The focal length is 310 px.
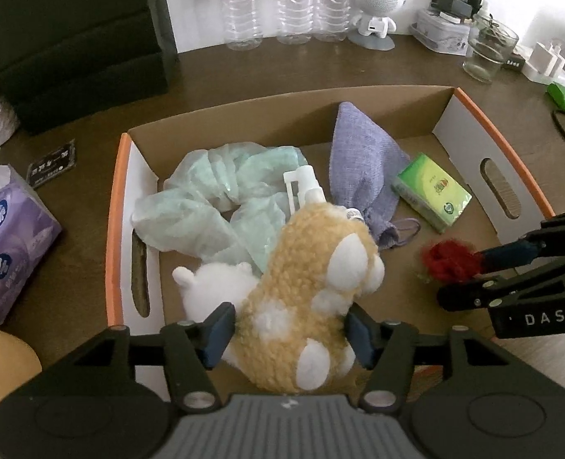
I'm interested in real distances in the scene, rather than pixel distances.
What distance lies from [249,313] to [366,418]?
97 millimetres

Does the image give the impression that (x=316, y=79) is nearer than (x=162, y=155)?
No

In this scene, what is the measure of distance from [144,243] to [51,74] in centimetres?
30.7

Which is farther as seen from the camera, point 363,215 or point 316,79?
point 316,79

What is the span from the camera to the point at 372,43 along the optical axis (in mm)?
441

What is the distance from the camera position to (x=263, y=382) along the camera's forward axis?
0.434 feet

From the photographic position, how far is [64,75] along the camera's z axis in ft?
0.99

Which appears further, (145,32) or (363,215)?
(145,32)

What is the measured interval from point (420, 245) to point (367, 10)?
0.40 metres

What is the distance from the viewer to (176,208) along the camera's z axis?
218 millimetres

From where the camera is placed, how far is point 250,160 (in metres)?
0.24

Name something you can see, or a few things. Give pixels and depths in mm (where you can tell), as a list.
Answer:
- glass (488, 51)
- cardboard box (496, 138): 233 mm
- rose (451, 262): 193 mm
- purple tissue pack (0, 241)
- black bag (66, 26): 245 mm

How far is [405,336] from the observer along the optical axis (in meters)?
0.09

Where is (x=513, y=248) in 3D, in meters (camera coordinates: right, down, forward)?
(0.163, 0.013, 0.174)

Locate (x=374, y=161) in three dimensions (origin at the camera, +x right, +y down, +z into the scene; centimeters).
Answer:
(7.5, -5.5, 24.1)

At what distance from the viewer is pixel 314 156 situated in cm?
29.9

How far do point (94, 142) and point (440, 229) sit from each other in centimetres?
40.8

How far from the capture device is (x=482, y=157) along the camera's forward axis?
25.8cm
